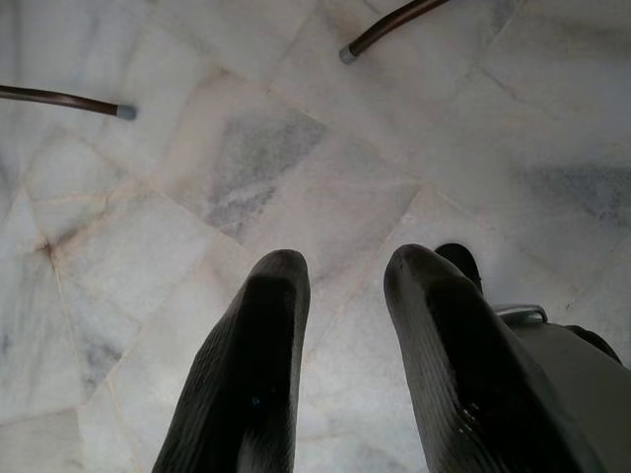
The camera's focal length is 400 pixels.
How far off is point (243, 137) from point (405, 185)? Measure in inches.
roughly 11.7 inches
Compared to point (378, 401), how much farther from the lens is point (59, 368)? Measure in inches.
roughly 5.8 inches
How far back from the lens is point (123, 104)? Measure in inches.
roughly 31.1 inches
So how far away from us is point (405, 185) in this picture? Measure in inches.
roughly 25.7 inches
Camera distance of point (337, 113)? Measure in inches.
roughly 26.7 inches
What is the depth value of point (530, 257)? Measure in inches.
roughly 24.1 inches
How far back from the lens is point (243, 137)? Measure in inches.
roughly 28.1 inches
